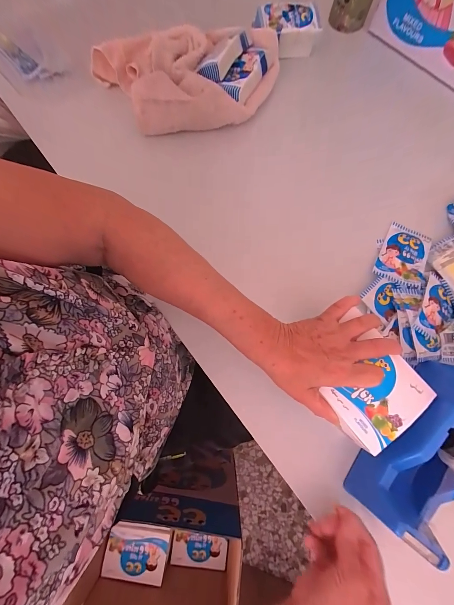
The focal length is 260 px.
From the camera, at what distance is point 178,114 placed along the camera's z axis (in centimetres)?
40.6

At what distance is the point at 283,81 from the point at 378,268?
0.419 metres

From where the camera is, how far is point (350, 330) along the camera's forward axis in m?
0.290

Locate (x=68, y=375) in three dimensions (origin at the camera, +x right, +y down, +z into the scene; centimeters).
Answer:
(-13.2, 6.1, 21.9)

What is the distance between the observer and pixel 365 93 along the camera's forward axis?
1.725 feet

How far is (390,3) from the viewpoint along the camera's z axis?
455 mm

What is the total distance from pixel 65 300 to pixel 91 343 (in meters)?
0.044

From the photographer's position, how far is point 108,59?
0.418m

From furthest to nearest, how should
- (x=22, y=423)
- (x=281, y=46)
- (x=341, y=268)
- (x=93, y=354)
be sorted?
(x=341, y=268)
(x=281, y=46)
(x=93, y=354)
(x=22, y=423)

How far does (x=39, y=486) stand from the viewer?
0.610ft

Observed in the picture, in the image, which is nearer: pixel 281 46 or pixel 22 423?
pixel 22 423

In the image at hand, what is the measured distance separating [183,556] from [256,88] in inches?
40.89

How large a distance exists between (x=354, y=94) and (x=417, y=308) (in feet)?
1.502

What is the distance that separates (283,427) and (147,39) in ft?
2.057

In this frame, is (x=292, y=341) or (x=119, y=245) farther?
(x=292, y=341)

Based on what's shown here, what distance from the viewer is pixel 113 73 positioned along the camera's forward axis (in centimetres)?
43.4

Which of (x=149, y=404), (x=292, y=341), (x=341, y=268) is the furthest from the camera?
(x=341, y=268)

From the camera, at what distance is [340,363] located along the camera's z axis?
271mm

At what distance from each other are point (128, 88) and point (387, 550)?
2.941ft

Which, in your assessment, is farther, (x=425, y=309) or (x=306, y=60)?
(x=306, y=60)

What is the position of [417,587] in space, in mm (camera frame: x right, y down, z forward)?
(286, 428, 396)

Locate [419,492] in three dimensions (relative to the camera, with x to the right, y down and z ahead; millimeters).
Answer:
(216, 213, 295)

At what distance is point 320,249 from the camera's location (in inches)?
26.58
